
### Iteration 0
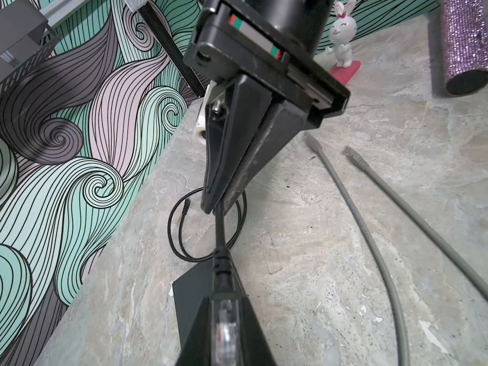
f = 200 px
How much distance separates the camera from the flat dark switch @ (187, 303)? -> 27.8 cm.
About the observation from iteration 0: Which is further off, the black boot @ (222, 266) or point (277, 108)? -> Point (277, 108).

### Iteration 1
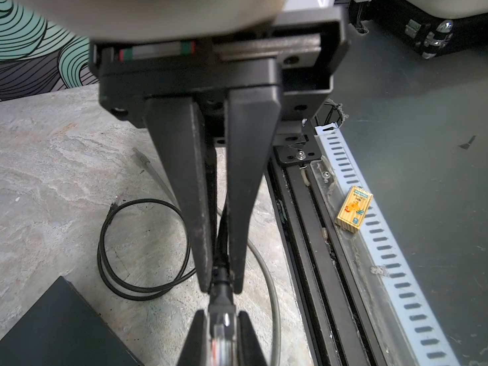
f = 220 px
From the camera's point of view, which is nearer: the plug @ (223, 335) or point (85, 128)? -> The plug @ (223, 335).
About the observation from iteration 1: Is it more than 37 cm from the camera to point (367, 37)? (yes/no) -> Yes.
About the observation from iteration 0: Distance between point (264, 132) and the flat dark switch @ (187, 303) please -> 26.0 cm.
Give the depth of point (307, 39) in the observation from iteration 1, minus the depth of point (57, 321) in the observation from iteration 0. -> -36.0 cm.
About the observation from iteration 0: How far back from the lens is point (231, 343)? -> 7.3 cm.
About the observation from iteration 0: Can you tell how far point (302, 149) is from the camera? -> 37.1 cm.
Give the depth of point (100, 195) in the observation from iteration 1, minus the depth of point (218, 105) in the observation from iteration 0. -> 22.6 cm.
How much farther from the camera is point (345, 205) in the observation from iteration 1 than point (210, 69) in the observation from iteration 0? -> 21.4 cm.
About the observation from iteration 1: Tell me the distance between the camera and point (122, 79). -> 8.3 cm.
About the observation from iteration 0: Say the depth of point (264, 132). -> 12.1 cm.
